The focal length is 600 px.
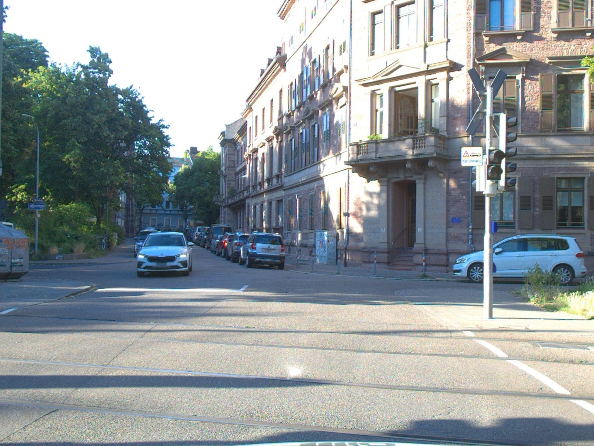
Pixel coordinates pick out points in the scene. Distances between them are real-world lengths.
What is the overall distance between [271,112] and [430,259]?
26159 millimetres

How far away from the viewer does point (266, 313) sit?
11.5 metres

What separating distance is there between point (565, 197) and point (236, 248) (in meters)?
16.8

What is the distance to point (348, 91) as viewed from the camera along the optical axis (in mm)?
29382

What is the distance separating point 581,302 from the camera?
12433mm

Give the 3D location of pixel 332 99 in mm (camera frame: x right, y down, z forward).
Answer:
(1840, -6138, 31197)

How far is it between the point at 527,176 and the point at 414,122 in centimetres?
639

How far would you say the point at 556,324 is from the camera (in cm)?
1033

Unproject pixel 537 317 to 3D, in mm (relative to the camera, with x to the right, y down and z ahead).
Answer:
(4609, 1725, 11354)

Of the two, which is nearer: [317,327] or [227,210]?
[317,327]

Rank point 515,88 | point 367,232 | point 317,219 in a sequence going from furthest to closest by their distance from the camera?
point 317,219 → point 367,232 → point 515,88

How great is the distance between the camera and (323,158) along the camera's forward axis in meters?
33.7

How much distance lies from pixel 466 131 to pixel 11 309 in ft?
61.7

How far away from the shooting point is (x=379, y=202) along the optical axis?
2766cm

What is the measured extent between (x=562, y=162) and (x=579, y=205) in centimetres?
198

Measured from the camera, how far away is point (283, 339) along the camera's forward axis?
8.60 metres

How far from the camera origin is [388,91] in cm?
2751

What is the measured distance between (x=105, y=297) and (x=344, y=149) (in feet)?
58.5

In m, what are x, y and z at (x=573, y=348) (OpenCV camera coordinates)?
(3.71, 1.61, 7.95)

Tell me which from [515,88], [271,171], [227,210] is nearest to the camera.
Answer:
[515,88]

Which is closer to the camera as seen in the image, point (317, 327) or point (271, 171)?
point (317, 327)

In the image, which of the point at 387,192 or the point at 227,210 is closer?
the point at 387,192

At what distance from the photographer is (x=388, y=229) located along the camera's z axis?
89.8ft
